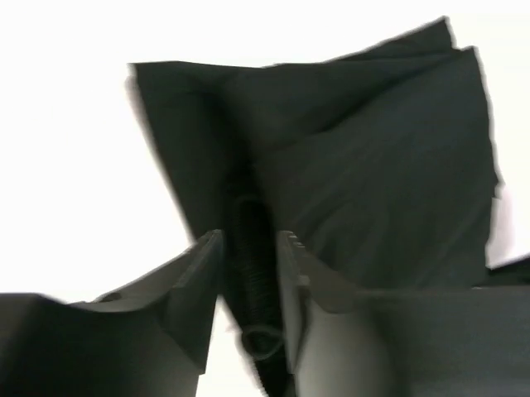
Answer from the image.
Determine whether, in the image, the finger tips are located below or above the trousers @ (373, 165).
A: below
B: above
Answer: A: below
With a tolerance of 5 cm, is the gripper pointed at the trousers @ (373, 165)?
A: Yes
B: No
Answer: B: No
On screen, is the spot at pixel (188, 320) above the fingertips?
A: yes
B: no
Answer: B: no
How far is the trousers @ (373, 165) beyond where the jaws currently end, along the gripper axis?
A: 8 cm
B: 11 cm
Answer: B: 11 cm
